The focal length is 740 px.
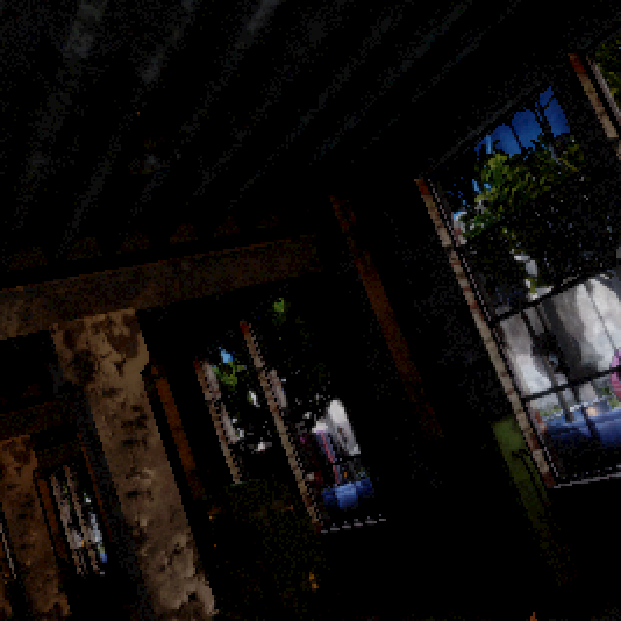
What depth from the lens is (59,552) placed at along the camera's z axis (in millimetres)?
22666

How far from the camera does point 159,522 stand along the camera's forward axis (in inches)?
259

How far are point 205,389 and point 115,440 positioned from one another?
5.78 metres

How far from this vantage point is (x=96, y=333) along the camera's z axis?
22.6 ft

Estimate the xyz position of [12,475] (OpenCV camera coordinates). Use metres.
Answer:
(-4.78, 2.64, 11.65)

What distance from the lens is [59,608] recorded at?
11.3 meters

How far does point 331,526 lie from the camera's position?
400 inches

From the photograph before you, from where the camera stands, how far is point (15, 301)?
21.8 ft

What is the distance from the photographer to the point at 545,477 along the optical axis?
22.5ft

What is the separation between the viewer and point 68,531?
22.3 m

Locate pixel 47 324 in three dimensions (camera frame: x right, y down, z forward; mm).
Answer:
(-2468, 136, 6808)

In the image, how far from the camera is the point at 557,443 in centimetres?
937

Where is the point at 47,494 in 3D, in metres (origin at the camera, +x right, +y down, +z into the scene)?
(-8.35, 5.80, 23.07)
